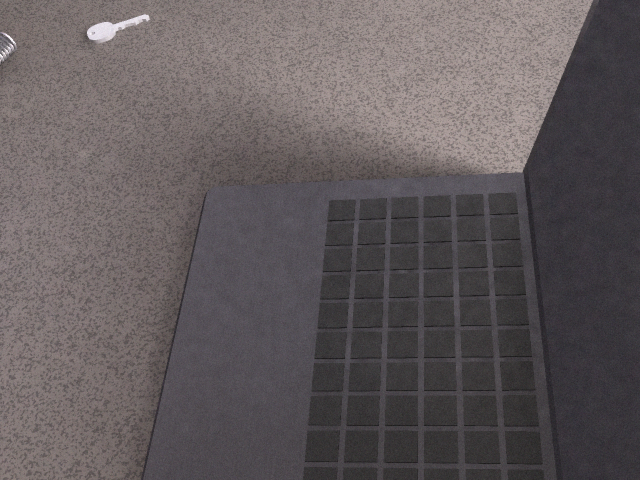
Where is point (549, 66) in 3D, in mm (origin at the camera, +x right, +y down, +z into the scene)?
(158, -120, 564)

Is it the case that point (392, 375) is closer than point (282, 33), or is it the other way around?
point (392, 375)

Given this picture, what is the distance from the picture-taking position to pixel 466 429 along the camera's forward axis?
1.283 ft

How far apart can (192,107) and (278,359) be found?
238 mm

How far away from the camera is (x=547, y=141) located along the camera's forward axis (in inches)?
17.52

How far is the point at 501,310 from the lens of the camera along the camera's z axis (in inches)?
16.90

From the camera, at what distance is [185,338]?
0.449m

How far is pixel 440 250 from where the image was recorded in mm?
460

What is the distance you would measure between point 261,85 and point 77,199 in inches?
6.12

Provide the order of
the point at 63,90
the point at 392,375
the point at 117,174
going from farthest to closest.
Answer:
1. the point at 63,90
2. the point at 117,174
3. the point at 392,375

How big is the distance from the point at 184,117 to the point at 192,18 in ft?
0.396

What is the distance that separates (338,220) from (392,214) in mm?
32

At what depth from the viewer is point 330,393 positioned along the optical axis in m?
0.414

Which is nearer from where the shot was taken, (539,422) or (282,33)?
(539,422)

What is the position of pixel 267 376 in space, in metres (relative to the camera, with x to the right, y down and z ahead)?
(-0.027, 0.071, 0.426)

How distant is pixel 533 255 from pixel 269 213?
0.520ft

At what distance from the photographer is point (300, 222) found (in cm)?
49.1

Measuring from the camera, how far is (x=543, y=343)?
0.412 meters

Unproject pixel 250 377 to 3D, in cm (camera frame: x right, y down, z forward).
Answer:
(-3.6, 7.2, 42.7)

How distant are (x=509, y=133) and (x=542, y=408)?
0.667 ft

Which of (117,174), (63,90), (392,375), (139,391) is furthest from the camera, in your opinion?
(63,90)

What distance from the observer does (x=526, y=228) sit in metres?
0.462
